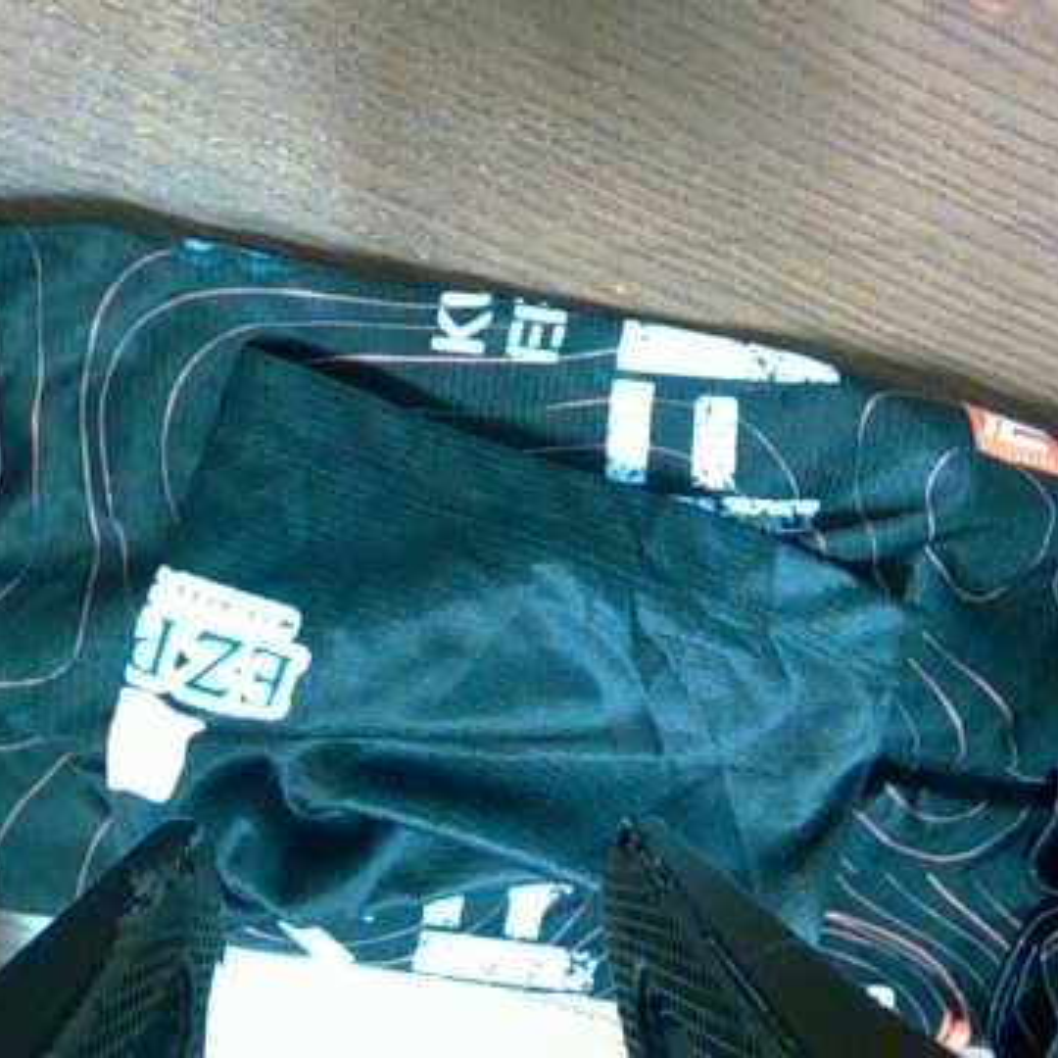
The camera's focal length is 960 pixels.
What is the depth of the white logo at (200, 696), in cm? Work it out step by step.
Actual span: about 3.2 cm
Endpoints: (127, 673), (272, 719)
Span in pixels = sqrt((272 - 127)^2 + (719 - 673)^2) = 152 px
Distance = focal length * actual span / span in pixels = 960 * 3.2 / 152 = 20.2 cm
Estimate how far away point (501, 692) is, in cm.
21.6
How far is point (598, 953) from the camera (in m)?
0.273
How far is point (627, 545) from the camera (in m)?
0.214
